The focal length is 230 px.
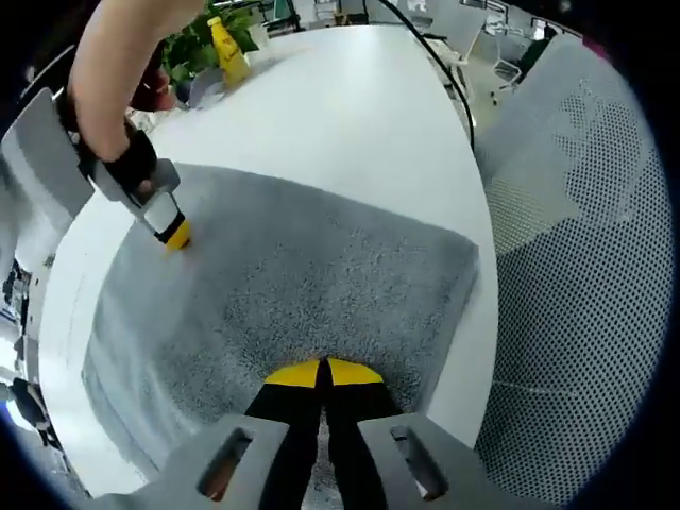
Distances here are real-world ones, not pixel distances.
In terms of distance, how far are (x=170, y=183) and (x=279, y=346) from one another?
11.7 cm

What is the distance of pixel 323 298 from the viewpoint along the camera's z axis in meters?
0.125

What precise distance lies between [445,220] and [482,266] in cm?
4.4

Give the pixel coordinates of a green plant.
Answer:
[197,43]

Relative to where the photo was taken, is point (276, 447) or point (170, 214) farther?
point (170, 214)

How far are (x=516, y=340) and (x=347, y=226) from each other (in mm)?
143

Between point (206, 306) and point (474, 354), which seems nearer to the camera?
point (474, 354)

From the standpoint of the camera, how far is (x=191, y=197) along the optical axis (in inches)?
7.83

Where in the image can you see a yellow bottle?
(227, 51)

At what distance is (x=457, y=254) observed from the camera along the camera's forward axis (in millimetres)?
119

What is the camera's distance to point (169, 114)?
422 millimetres

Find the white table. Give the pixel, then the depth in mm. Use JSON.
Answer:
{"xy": [352, 117], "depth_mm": 226}

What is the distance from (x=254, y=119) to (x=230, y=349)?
0.973 feet

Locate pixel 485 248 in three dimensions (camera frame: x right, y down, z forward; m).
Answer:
(0.112, -0.007, 0.137)

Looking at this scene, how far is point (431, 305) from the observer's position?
0.362 feet

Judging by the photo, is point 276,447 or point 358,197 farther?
point 358,197

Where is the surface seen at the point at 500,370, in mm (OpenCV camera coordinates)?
(112, 74, 103)

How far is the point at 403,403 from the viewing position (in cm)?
9.4

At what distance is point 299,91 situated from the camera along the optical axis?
287 mm

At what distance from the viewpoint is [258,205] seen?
16.1 cm

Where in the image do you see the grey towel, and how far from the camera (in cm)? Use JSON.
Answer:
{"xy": [308, 288], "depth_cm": 12.9}
